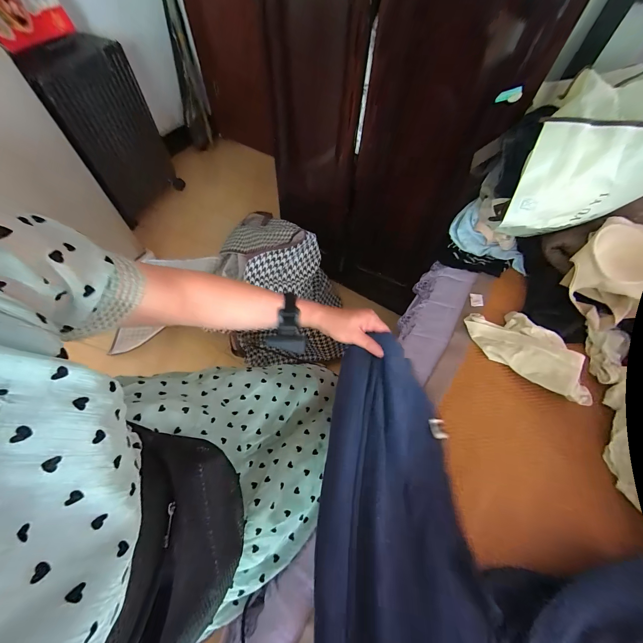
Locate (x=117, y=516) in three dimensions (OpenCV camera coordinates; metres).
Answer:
(-0.160, 0.153, 0.225)

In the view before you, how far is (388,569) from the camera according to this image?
13.27 inches

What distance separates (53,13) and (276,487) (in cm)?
154.3

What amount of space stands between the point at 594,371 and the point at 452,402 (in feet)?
1.06

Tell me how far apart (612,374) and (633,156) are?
15.69 inches

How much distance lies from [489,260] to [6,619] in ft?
3.05

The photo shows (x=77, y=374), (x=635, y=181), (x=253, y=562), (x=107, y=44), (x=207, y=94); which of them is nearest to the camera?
(x=77, y=374)

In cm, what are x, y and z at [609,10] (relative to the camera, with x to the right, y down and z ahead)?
(90.8, -98.0, 90.6)

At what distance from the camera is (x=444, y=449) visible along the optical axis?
0.50 metres

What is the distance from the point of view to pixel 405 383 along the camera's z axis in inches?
18.46

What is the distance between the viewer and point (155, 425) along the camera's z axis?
15.21 inches

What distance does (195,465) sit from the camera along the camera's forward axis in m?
0.35

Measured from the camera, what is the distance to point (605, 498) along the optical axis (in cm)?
47.4

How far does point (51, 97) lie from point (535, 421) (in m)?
1.65

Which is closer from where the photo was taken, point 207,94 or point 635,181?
point 635,181

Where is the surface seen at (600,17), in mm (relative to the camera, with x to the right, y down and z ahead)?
(913, -993, 939)

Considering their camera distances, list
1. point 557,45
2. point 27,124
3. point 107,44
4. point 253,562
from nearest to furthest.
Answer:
1. point 253,562
2. point 557,45
3. point 27,124
4. point 107,44

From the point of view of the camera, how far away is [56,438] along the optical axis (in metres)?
0.20

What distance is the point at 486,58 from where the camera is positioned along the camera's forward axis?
742 mm

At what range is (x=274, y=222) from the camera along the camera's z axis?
1.12 metres

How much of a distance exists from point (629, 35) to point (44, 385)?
1.56 meters

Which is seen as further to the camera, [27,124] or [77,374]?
[27,124]

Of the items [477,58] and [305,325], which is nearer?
[305,325]
